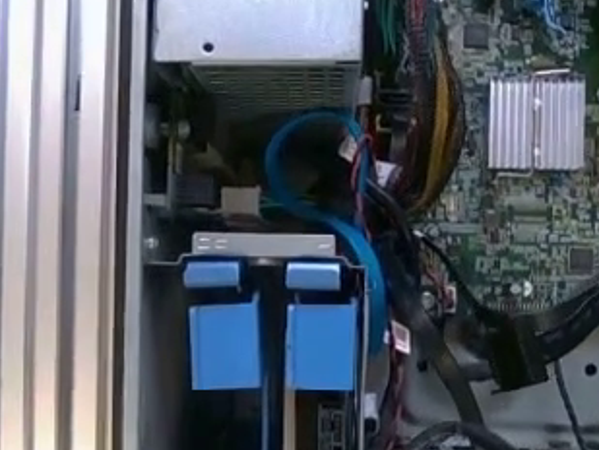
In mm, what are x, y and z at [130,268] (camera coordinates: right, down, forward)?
(-49, 13, 223)

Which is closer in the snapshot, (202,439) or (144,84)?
(144,84)

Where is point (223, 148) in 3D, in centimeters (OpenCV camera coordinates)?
(-2.9, -2.9, 29.4)

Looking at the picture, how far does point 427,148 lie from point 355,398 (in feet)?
0.348

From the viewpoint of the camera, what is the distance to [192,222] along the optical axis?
273mm

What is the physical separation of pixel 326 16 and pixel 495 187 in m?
0.166

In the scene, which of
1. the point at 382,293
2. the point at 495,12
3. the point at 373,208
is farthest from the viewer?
the point at 495,12

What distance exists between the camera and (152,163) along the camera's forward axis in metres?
0.252

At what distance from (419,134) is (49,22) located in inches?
8.75

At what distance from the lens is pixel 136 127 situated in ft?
0.741

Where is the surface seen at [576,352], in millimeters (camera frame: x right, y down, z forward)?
(135, 62, 374)

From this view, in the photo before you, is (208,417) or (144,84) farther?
(208,417)

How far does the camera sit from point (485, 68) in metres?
0.369

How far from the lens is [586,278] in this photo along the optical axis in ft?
1.190

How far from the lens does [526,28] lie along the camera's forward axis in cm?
36.9

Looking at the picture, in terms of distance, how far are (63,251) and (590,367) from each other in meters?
0.274

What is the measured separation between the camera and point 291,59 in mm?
228

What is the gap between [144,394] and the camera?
0.795ft

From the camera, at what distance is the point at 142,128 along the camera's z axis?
22.6 centimetres

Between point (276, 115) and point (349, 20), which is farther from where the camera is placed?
point (276, 115)

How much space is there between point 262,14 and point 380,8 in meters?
0.118

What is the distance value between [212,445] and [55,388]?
0.337 feet

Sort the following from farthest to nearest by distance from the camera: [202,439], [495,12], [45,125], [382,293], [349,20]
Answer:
[45,125], [495,12], [202,439], [382,293], [349,20]
